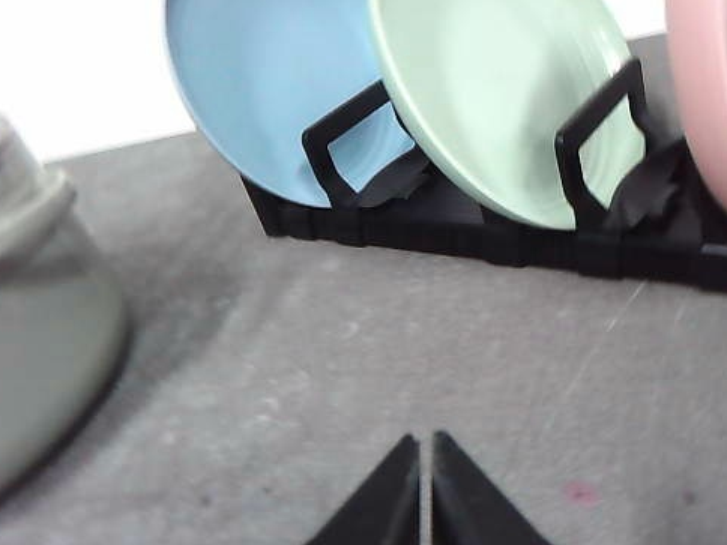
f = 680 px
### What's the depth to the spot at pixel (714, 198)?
Its depth is about 27.1 centimetres.

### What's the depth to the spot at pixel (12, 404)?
Its depth is about 32.0 centimetres.

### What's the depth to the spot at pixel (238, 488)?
Its depth is about 29.9 centimetres.

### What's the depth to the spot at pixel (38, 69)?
Its depth is about 83.6 centimetres.

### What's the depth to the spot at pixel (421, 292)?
Its depth is about 38.9 centimetres.

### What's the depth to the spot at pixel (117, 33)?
Its depth is about 78.7 centimetres.

